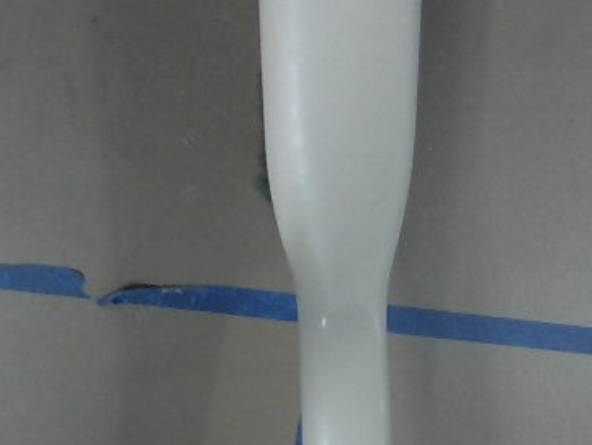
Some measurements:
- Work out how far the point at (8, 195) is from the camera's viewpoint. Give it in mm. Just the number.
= 235
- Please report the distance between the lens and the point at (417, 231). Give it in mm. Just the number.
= 253
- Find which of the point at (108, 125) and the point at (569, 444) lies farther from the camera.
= point at (569, 444)
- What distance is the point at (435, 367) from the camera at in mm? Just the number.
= 266
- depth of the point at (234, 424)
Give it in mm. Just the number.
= 263
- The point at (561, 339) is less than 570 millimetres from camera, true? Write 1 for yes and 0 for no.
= 1
